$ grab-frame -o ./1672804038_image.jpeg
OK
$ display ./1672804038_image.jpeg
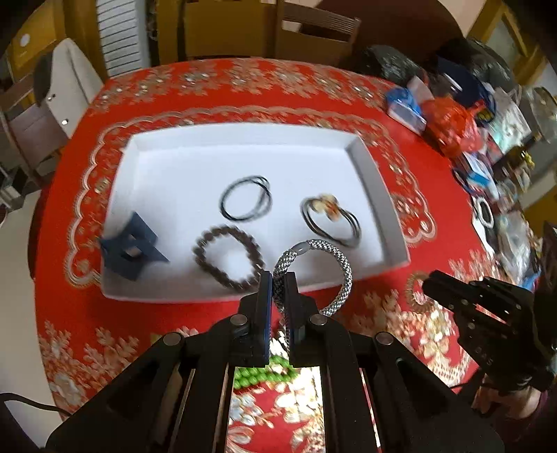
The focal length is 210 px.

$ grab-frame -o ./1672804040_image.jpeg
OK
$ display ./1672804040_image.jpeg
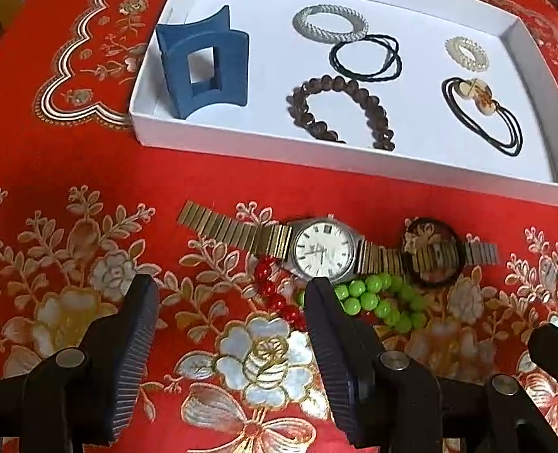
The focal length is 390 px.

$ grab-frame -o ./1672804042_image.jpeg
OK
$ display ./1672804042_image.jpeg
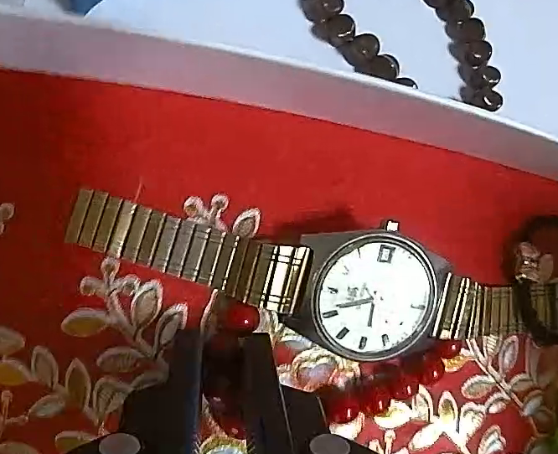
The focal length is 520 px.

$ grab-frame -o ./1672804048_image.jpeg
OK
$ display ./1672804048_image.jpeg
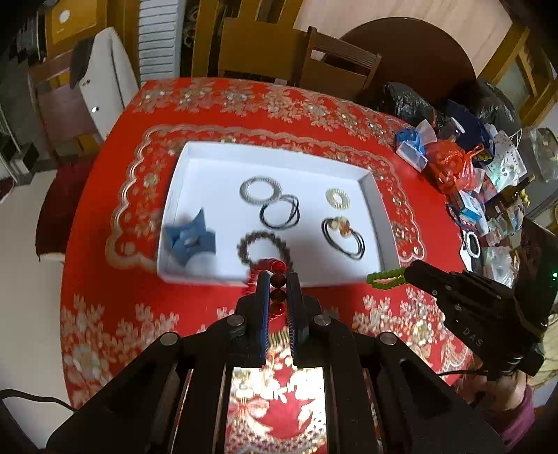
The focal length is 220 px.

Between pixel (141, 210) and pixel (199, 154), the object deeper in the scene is pixel (199, 154).
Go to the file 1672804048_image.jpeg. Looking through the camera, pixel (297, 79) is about 788 mm away.
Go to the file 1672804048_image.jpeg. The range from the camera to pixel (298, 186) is 349 mm.
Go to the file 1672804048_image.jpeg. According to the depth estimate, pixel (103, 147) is 286 mm from the camera.
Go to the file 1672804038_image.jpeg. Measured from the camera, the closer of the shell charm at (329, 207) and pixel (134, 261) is pixel (134, 261).
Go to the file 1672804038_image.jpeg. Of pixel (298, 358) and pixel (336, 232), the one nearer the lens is pixel (298, 358).
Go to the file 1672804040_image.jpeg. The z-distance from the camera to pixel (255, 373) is 188 mm.
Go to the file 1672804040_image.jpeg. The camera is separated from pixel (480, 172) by 219 mm.
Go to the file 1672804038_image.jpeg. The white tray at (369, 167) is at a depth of 287 mm.
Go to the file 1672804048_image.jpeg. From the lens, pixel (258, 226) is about 294 mm away.
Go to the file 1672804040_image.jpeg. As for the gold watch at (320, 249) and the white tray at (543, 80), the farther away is the white tray.
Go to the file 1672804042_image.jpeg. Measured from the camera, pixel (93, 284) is 117 mm away.
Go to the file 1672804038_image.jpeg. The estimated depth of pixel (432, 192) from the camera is 343 mm.
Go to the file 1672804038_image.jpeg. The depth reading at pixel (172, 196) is 231 mm.
